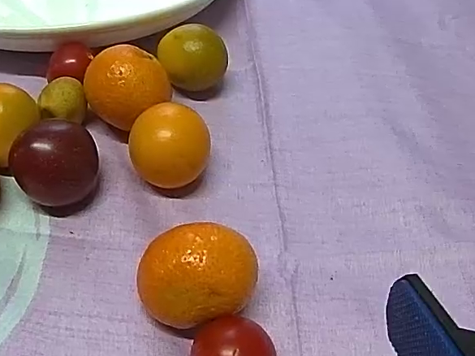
1. With a gradient filter shading the lower part of the frame, which of the orange located at [195, 274] or the tomato located at [231, 354] receives heavier shading? Format: JSON
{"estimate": "the tomato"}
2. For a loop over y counting up from 0 in top-left-origin pixel coordinates, which is reached first, the orange located at [195, 274] or the tomato located at [231, 354]? Format: JSON
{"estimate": "the orange"}
